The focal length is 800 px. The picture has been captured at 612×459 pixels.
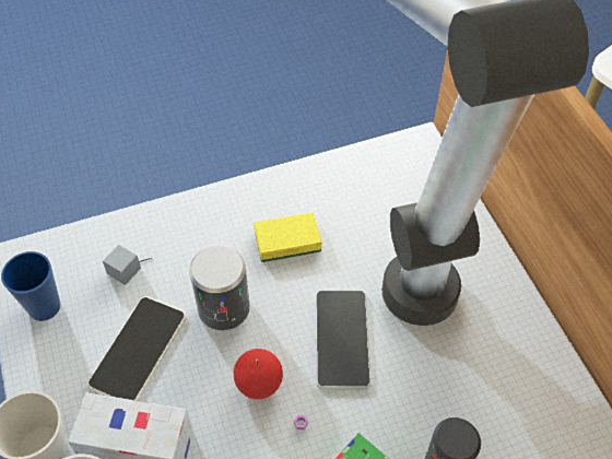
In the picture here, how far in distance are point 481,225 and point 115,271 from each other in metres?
0.547

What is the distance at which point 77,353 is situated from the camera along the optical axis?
1.093m

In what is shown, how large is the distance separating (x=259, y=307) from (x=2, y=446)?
37.8 centimetres

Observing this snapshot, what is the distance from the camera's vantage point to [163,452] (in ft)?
3.061

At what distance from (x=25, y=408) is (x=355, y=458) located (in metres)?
0.412

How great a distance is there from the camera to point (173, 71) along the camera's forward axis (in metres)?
2.277

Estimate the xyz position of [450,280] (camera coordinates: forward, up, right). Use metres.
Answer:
(1.122, -0.071, 0.201)

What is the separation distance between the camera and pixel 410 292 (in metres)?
1.100

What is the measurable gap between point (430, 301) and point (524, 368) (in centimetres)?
15.2

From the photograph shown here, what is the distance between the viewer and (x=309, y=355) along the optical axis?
109.3cm

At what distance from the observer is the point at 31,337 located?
1107 mm

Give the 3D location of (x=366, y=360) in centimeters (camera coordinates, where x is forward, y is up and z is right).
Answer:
(108.0, -17.5, 8.1)

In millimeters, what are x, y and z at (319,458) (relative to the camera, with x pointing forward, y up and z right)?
(1011, -287, 17)

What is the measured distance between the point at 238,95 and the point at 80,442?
1426mm

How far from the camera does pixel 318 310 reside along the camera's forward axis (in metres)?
1.123

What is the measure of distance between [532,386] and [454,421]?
0.216 m

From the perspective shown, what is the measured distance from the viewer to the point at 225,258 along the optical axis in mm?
1052

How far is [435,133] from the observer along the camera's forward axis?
4.353 ft
